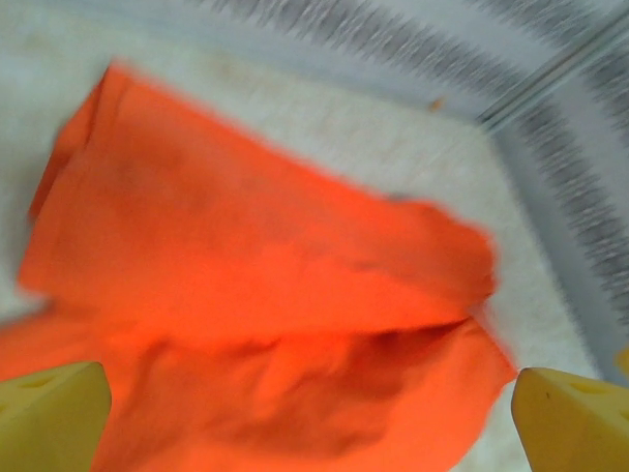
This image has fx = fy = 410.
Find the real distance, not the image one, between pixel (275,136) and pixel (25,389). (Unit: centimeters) Approximately 43.6 centimetres
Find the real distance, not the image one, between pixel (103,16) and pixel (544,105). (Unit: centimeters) Approximately 75.1 centimetres
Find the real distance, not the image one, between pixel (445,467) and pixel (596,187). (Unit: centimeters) Approximately 58.8 centimetres
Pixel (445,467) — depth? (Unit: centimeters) Approximately 35.8 centimetres
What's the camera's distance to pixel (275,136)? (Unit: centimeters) Approximately 48.6 centimetres
